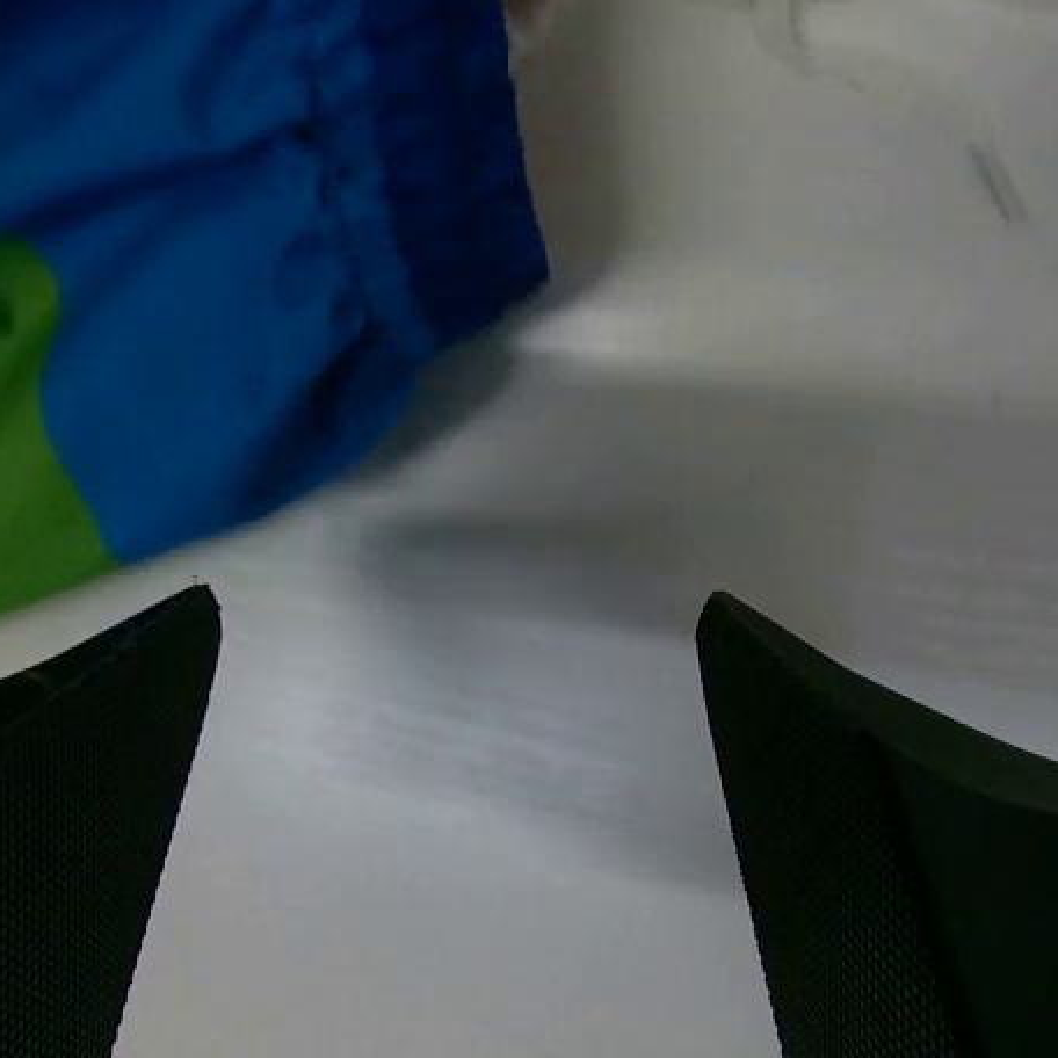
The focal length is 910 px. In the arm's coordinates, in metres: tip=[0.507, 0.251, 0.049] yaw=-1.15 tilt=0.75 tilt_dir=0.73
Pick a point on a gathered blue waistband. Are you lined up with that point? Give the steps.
Gathered blue waistband: pixel (332, 247)
Spot straight below the gripper: (494, 577)
Gap right in the image ≈ -0.010 m
Gap up in the image ≈ 0.057 m
Image right, in the arm's axes = (cos(yaw), sin(yaw)) = (cos(-1.15), sin(-1.15)) = (0.408, -0.913)
Image up, in the arm's axes = (-sin(yaw), cos(yaw)) = (0.913, 0.408)
Move = gap right × image right + gap up × image up = -0.010 × (0.408, -0.913) + 0.057 × (0.913, 0.408) = (0.048, 0.032) m
New position = tip + move = (0.507, 0.251) + (0.048, 0.032) = (0.555, 0.283) m
Length of the move = √(0.048² + 0.032²) = 0.058 m
Lined up (within 0.02 m)? 0.058 ≥ 0.02, so no
